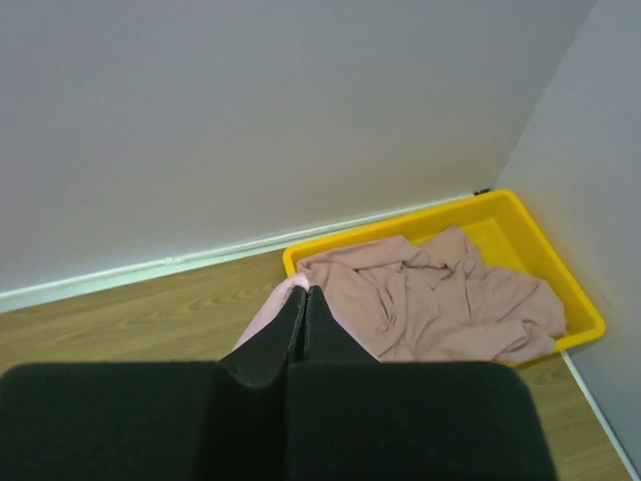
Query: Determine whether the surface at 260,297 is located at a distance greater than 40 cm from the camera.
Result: Yes.
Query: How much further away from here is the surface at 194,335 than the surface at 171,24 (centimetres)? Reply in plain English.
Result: Taking the surface at 171,24 as the reference, the surface at 194,335 is farther away by 22.5 cm.
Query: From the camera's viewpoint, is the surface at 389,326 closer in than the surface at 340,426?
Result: No.
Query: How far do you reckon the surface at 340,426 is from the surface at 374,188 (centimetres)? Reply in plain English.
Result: The real-world distance between the surface at 340,426 and the surface at 374,188 is approximately 59.1 cm.
